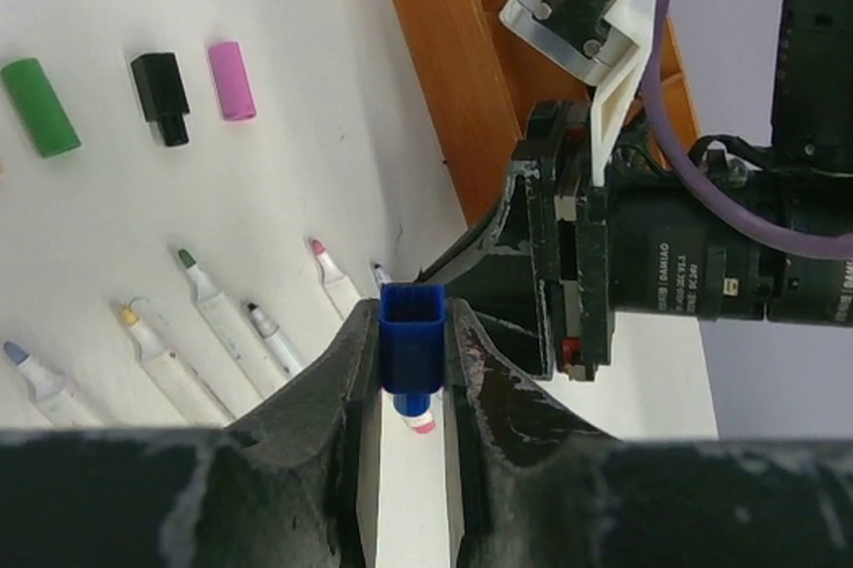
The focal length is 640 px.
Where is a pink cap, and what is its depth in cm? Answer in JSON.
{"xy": [231, 81], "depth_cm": 25.3}
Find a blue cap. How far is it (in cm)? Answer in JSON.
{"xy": [413, 338], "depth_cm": 12.5}
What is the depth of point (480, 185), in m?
0.345
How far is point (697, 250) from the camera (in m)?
0.222
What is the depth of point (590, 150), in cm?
22.3
